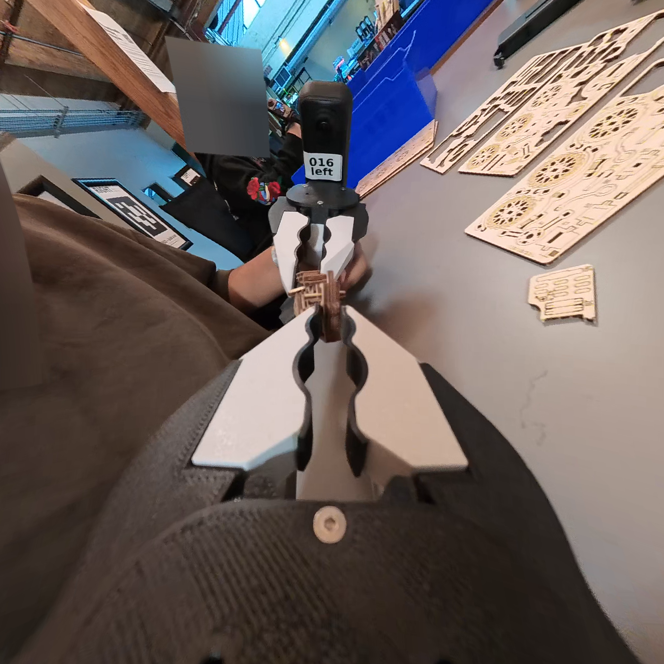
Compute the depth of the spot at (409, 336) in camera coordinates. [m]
That's 0.222m.
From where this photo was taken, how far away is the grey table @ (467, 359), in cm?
17.4cm from the camera.
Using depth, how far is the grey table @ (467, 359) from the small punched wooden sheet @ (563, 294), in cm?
It comes to 6.1cm.
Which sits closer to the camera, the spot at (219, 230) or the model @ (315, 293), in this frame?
The nearer one is the model @ (315, 293).
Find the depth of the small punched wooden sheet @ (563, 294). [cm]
Approximately 15.3cm.
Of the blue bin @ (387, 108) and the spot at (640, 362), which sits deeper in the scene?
The blue bin @ (387, 108), it's more distant.
